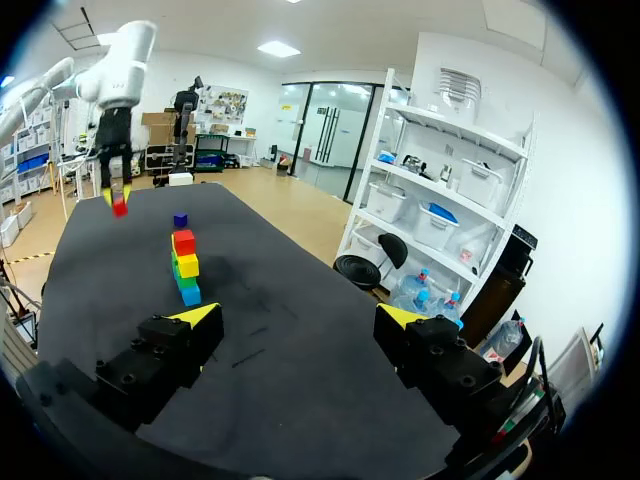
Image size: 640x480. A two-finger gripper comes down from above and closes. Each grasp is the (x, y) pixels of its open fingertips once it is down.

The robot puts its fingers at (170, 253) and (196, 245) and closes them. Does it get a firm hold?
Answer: Yes

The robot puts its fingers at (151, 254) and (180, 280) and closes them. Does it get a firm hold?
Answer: No

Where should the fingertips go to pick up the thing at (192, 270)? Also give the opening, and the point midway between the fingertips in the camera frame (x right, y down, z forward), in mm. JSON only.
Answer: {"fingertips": [[169, 254], [199, 248]], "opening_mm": 54, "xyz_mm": [-201, 29, 306]}

